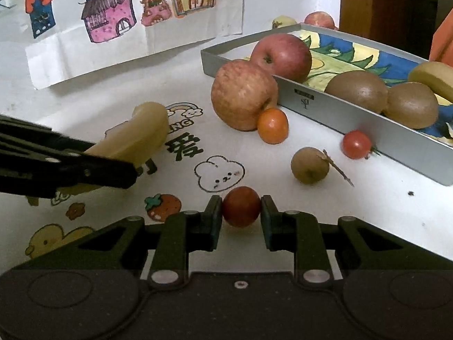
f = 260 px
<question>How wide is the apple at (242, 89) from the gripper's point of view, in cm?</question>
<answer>Just about 5.4 cm.</answer>
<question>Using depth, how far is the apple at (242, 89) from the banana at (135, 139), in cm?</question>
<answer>Around 9.8 cm, point to point.</answer>
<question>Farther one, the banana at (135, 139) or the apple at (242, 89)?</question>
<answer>The apple, it's more distant.</answer>
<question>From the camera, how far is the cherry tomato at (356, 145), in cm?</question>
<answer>20.5 cm or so.</answer>
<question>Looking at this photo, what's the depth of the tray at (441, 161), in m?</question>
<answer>It's 0.164 m away.</answer>
